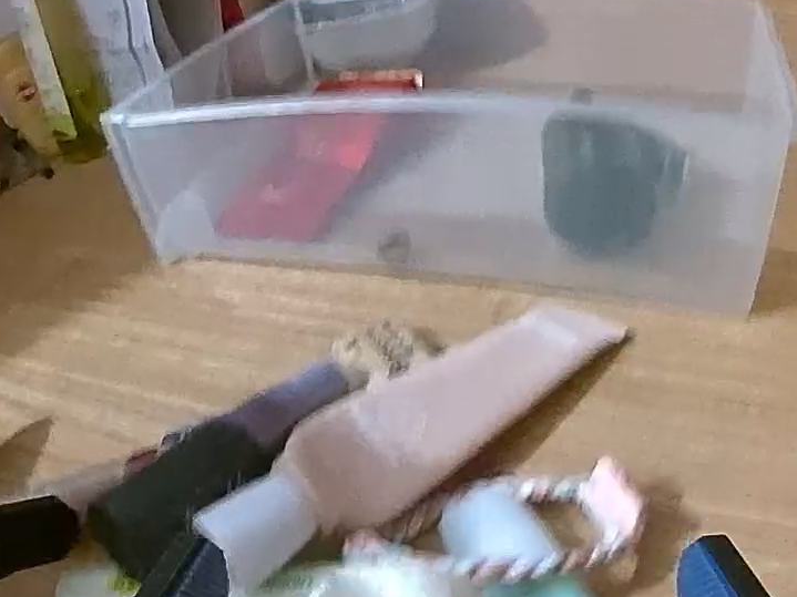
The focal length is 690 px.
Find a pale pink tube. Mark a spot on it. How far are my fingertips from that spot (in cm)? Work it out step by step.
Where the fingertips would meet: at (453, 558), depth ≈ 12.9 cm
Pale pink tube: at (449, 410), depth ≈ 18.8 cm
Ahead = object depth - fingertip depth = 18.8 - 12.9 = 5.9 cm
Right of the fingertips ≈ -0.1 cm
Down from the fingertips ≈ -2.5 cm
Total distance = √(ahead² + right² + down²) = √(5.9² + (-0.1)² + (-2.5)²) = 6.4 cm
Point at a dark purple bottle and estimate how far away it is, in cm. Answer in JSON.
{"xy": [206, 475], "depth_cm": 15.9}
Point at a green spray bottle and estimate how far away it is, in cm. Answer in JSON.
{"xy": [43, 10], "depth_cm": 34.3}
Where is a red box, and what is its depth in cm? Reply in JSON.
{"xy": [304, 177], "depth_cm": 24.0}
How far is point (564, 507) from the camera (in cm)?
17.8
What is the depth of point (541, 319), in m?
0.22
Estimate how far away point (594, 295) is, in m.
0.24
